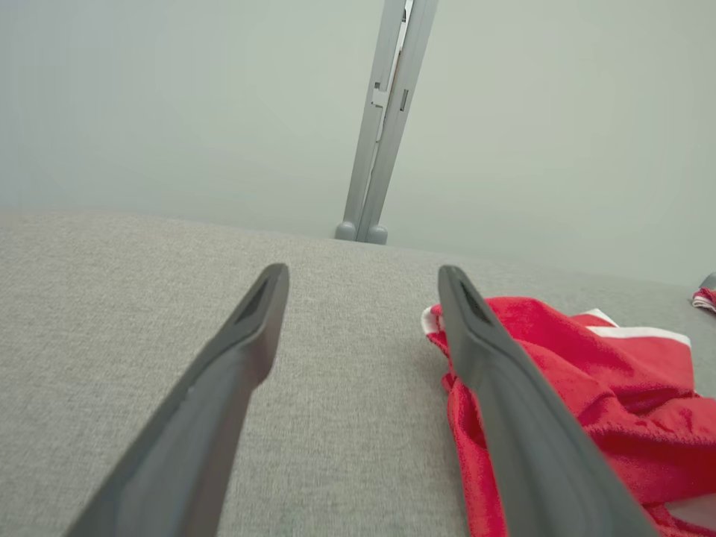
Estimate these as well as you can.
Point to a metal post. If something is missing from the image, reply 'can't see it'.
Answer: (381, 127)
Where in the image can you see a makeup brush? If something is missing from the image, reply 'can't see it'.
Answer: can't see it
